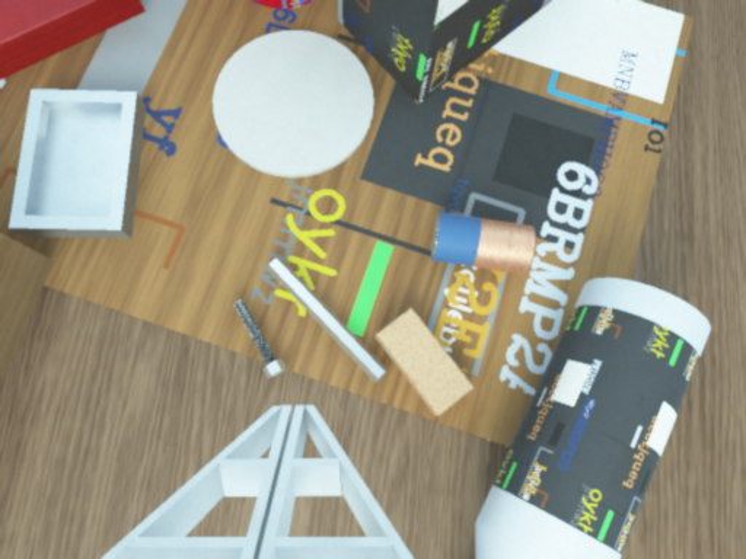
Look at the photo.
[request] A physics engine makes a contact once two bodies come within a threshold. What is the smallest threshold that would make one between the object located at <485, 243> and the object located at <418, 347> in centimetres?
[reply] 2.8
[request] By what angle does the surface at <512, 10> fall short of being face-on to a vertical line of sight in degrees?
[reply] 90
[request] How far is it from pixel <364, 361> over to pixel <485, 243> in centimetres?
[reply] 8.6
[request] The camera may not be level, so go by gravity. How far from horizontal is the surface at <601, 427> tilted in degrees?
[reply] 14
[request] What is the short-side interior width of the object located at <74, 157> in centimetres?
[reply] 4.4
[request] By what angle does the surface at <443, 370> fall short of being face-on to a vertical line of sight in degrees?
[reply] 0
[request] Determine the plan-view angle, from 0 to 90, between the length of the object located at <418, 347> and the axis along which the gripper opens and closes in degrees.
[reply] 53
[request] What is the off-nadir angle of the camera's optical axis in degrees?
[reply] 14
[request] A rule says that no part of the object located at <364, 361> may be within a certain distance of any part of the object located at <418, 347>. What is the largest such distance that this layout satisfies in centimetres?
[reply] 0.5
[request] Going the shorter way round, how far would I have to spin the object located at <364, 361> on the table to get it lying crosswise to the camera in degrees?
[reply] 46
